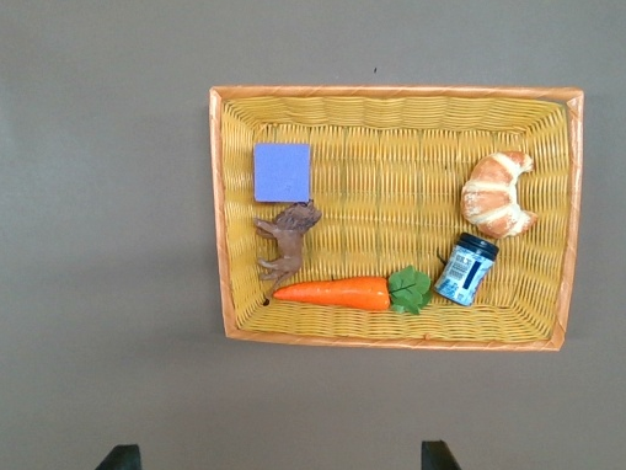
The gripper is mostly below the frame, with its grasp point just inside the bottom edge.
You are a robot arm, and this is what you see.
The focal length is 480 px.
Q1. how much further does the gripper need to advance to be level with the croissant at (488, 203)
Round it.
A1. 37 centimeters

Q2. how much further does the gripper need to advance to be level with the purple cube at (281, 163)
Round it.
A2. 36 centimeters

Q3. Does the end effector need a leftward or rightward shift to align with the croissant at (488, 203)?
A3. right

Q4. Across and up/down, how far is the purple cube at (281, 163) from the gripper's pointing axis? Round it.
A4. left 2 centimeters, up 14 centimeters

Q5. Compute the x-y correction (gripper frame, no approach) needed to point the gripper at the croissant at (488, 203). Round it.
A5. right 21 centimeters, up 10 centimeters

